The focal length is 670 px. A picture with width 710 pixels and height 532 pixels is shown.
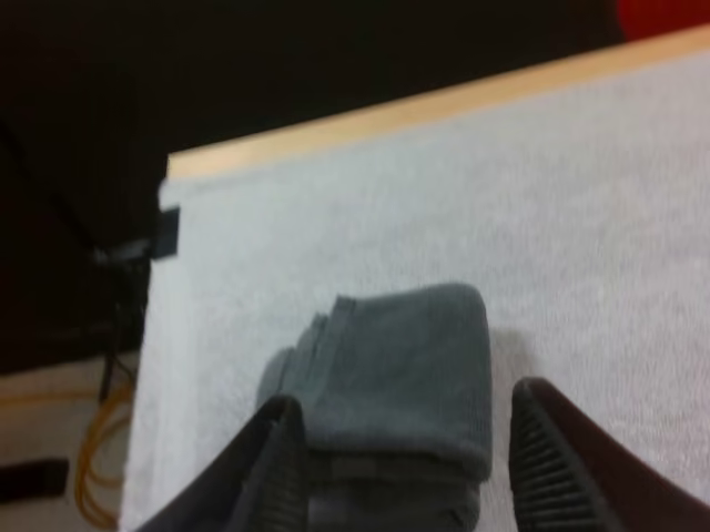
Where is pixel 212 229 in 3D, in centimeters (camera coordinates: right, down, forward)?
(-15.4, -4.7, 66.4)

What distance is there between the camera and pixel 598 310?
1.666ft

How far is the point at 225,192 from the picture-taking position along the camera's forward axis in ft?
2.28

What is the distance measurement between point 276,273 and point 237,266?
4.2 centimetres

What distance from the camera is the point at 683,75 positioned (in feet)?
2.15

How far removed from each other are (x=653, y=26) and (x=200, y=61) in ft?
2.16

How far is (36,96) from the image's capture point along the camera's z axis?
956mm

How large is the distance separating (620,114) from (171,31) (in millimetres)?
588

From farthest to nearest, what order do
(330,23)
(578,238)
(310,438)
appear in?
(330,23), (578,238), (310,438)

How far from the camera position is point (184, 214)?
688mm

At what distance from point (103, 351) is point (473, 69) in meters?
1.02

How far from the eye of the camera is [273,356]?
21.67 inches

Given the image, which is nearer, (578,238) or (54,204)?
(578,238)

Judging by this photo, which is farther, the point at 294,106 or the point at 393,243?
the point at 294,106

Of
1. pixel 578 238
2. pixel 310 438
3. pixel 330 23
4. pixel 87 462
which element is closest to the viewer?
pixel 310 438

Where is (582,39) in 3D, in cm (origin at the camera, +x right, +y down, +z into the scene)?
(31.6, -35.4, 100.9)

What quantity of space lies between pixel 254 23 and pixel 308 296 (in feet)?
1.58

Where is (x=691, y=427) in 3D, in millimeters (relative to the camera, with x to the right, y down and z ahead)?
(205, 95, 434)

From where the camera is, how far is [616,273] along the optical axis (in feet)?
1.73

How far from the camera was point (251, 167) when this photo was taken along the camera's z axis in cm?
71.1

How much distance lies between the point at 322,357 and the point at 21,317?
3.795 ft

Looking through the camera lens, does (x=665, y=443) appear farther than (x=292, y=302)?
No

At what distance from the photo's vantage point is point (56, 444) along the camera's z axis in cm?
142.3
